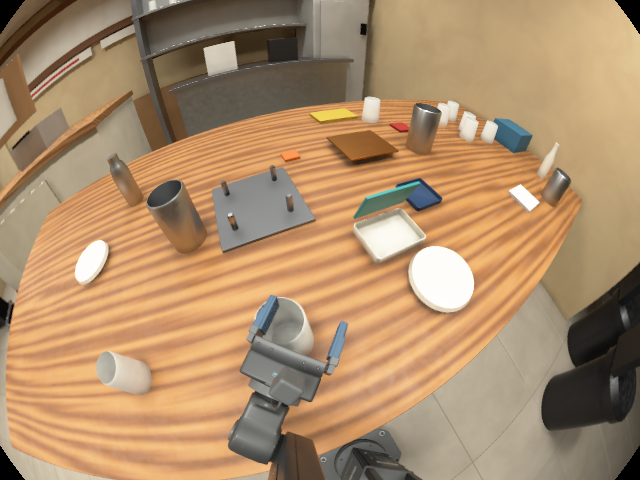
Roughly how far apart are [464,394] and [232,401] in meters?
1.25

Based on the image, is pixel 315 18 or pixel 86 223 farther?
pixel 315 18

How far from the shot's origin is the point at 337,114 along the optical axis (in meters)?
1.08

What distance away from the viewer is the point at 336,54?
1.98 metres

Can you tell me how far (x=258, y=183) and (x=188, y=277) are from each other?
36.8cm

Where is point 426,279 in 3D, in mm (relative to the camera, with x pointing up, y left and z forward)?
(-89, -241, 475)

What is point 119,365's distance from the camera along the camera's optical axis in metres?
0.26

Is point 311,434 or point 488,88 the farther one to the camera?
point 488,88

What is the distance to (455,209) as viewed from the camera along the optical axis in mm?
657

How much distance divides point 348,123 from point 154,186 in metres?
0.95

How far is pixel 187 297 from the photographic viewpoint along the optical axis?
0.47 m

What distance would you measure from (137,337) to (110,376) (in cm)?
13.2

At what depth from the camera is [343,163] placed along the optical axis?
2.623 ft

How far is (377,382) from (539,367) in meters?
1.61

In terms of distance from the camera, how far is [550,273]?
3.848 ft

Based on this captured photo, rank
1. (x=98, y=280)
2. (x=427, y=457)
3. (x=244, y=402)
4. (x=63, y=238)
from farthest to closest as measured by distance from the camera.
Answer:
(x=427, y=457)
(x=63, y=238)
(x=98, y=280)
(x=244, y=402)

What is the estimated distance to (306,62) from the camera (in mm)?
1848

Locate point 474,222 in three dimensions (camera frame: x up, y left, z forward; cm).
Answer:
(5.6, -49.8, 62.2)

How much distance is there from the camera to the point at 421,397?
336 millimetres

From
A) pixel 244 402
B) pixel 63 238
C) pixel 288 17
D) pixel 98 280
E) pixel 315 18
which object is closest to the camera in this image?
pixel 244 402

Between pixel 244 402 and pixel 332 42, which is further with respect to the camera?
pixel 332 42

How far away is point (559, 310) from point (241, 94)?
3.56m

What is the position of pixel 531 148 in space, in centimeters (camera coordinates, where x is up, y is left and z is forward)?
(67.4, -155.9, 107.8)
